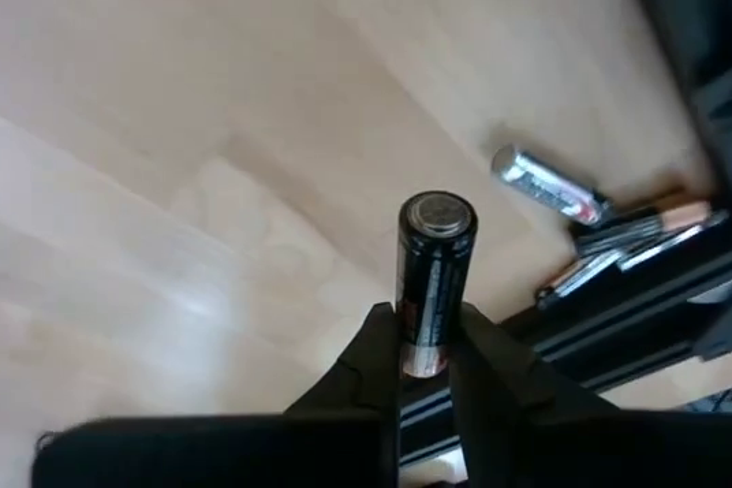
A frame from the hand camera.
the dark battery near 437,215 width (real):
1.3 cm.
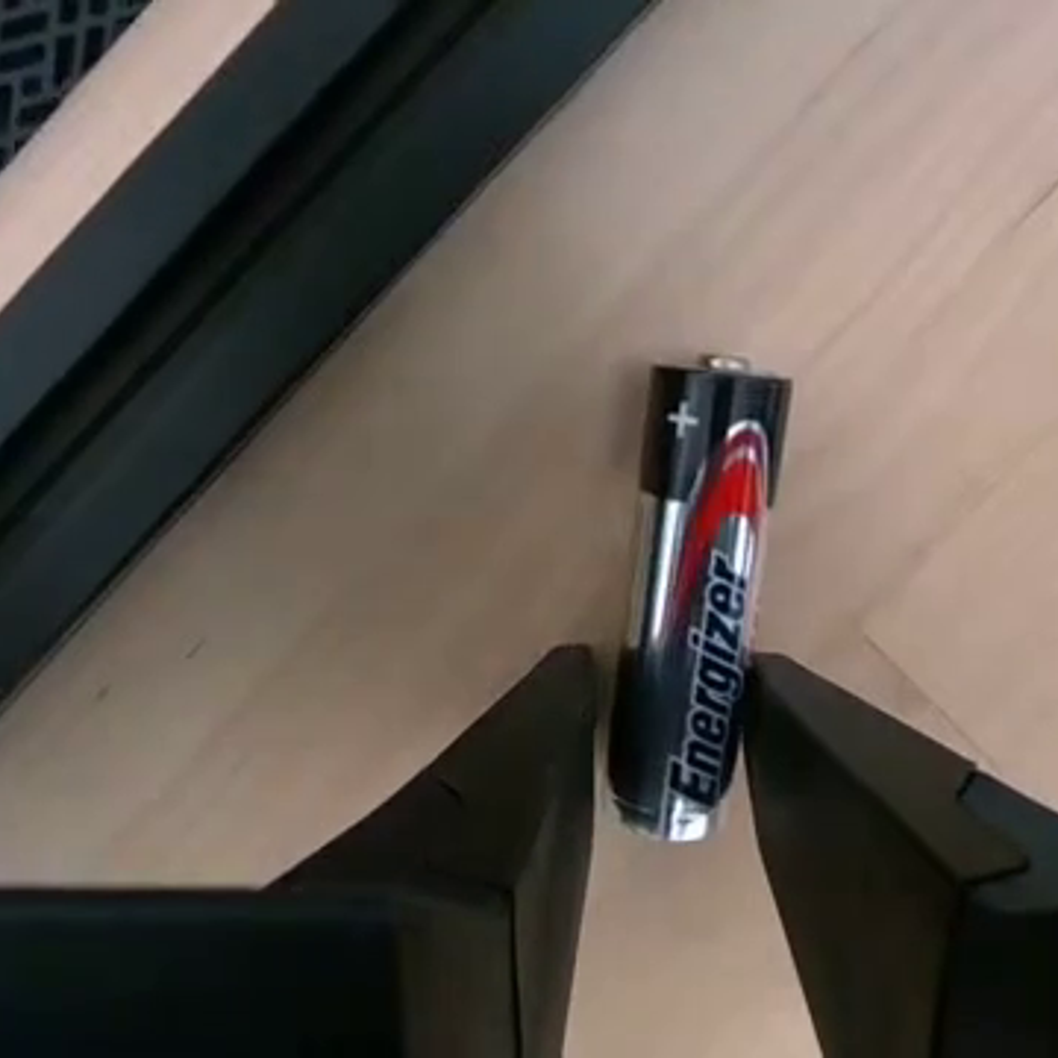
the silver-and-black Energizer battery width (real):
1.2 cm.
